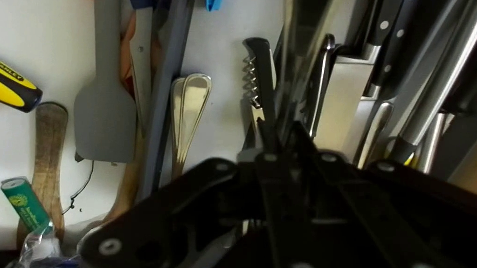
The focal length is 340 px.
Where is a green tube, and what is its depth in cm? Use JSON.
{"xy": [15, 187], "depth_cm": 33.2}
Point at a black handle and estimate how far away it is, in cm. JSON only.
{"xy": [392, 44], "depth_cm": 30.0}
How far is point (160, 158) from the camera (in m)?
0.329
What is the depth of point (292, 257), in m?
0.072
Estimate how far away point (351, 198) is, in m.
0.096
